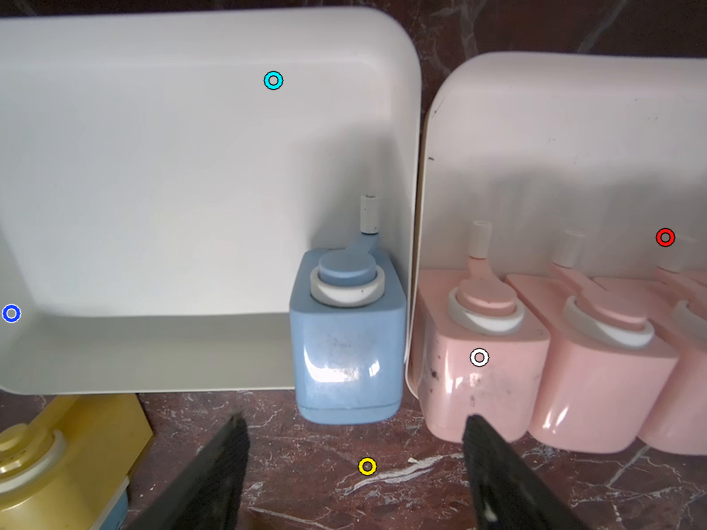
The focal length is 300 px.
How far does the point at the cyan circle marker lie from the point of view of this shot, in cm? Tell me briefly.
It's roughly 16.2 centimetres from the lens.

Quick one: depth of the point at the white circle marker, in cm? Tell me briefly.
Looks like 13.6 centimetres.

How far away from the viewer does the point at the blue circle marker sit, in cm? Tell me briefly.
Somewhere near 20.1 centimetres.

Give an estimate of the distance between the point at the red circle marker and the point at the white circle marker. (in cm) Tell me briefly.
About 16.8 centimetres apart.

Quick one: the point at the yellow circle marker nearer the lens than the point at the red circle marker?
nope

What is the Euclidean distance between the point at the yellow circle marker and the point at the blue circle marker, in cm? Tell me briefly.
About 29.4 centimetres.

